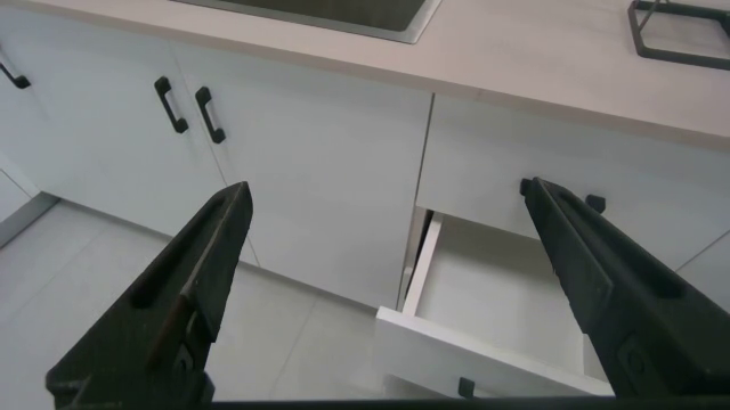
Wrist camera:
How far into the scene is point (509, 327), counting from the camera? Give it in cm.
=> 63.3 cm
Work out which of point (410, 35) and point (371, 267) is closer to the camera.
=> Point (410, 35)
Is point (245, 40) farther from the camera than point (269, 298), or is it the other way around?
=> Point (269, 298)
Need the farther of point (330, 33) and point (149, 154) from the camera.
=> Point (149, 154)
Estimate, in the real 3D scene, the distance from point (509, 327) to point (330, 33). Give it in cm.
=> 54.6 cm
